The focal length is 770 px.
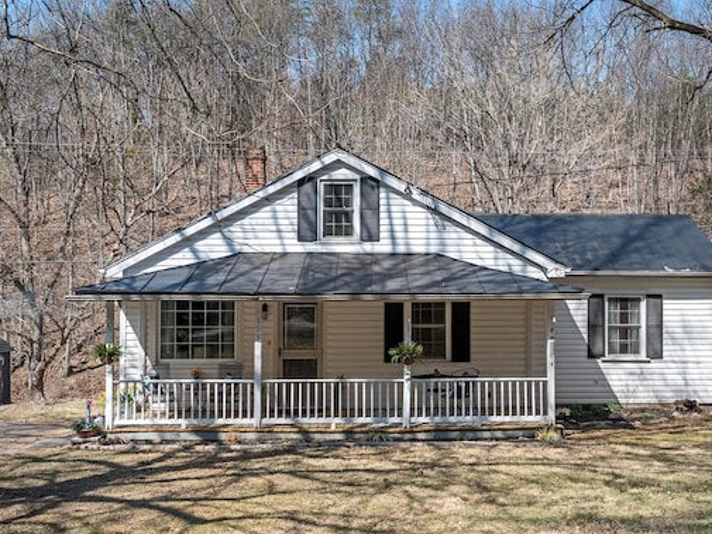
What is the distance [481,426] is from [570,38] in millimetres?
6949

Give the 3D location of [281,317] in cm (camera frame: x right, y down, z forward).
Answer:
(-157, 107, 1627)

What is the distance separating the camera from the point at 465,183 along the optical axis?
34017 millimetres

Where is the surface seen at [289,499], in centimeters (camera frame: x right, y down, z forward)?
(-85, 301, 994)

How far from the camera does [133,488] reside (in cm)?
1077

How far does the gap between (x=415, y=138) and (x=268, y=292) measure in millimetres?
23831

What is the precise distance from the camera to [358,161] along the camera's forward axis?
51.1 ft

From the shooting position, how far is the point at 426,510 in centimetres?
919

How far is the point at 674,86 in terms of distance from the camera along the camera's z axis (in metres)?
36.9

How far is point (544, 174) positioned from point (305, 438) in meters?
21.0

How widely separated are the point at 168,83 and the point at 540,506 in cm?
652

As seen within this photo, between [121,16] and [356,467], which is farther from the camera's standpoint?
[356,467]

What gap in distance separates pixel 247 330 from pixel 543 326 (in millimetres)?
6262

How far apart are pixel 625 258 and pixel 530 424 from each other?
5573 millimetres

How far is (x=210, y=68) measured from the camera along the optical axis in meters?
7.98

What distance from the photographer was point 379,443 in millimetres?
13792

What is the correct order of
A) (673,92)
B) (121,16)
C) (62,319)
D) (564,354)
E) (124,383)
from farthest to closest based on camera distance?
1. (673,92)
2. (62,319)
3. (564,354)
4. (124,383)
5. (121,16)

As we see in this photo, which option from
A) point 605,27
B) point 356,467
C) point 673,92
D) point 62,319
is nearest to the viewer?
point 605,27

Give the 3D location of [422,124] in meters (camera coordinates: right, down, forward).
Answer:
(3.02, -6.47, 34.68)

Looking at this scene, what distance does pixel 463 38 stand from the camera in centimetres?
3231

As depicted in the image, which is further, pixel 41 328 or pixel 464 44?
pixel 464 44

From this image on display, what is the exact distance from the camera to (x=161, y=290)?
45.2 feet

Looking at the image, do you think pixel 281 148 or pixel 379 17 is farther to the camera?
pixel 379 17
